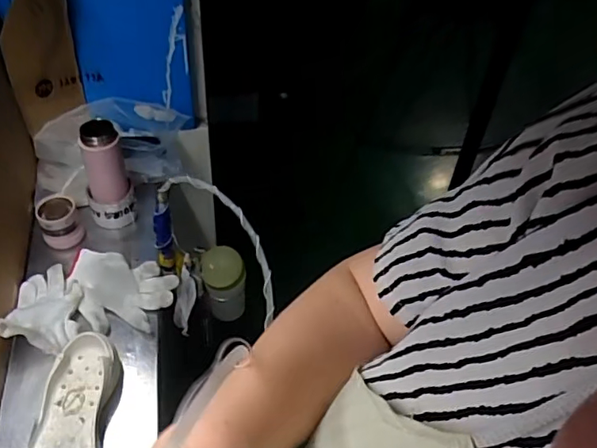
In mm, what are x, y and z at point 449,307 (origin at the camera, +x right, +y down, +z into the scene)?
(68, 39, 259)

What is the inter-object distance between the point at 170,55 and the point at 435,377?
907 millimetres

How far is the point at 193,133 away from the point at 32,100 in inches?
12.64

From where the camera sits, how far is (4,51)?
811 mm

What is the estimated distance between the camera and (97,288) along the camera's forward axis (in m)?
0.78

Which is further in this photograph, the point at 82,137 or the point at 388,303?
the point at 82,137

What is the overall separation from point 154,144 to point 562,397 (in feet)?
2.75

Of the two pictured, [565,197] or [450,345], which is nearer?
[565,197]

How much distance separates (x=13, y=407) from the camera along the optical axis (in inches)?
25.49

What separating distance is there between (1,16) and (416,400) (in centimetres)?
94.3

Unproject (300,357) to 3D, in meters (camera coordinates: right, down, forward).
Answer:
(0.000, 0.079, 0.313)

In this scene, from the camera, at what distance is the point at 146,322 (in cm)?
74.6

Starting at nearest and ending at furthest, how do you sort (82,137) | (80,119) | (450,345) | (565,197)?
1. (565,197)
2. (450,345)
3. (82,137)
4. (80,119)

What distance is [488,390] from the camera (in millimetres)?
224

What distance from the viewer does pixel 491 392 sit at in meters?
0.22

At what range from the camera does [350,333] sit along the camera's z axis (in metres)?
0.33

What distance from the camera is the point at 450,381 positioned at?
0.787 ft

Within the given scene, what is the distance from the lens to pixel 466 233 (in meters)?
0.29

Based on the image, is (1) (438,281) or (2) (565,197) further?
(1) (438,281)

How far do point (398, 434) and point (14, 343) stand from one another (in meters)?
0.66

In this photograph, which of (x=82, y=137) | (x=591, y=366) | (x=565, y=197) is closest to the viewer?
(x=591, y=366)

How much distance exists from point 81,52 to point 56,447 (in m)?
1.01

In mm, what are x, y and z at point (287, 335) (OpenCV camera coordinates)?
(-8, 68, 322)
